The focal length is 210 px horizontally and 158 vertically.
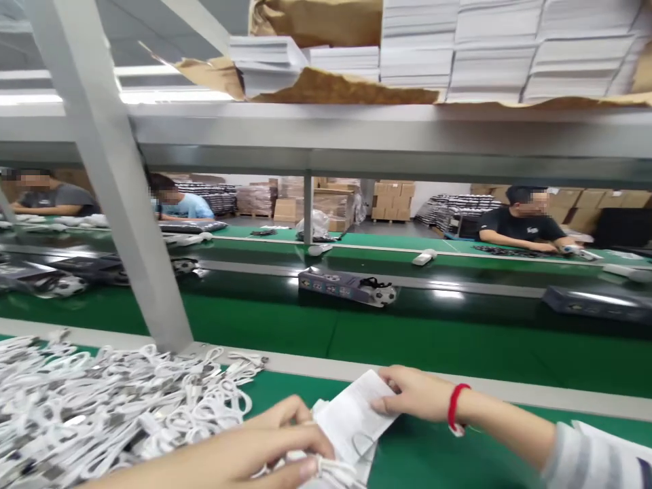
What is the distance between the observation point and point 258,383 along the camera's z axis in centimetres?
36.3

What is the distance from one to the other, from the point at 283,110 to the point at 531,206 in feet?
5.26

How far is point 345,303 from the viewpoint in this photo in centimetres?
60.6

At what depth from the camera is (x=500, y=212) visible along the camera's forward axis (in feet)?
4.65

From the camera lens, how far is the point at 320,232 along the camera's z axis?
1.22 metres

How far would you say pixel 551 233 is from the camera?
1.31 metres

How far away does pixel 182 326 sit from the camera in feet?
1.40

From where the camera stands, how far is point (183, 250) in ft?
4.40

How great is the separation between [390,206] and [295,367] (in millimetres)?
5426

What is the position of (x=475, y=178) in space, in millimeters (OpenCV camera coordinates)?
(765, -449, 1014)

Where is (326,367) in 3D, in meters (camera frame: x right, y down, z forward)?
(0.003, 0.281, 0.370)

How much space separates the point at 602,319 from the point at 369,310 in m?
0.68

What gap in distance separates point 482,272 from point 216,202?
21.640ft

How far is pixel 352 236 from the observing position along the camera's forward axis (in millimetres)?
1384

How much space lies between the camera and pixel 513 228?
1333 mm

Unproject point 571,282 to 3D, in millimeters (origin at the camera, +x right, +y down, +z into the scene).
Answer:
(1342, 278, 1023)
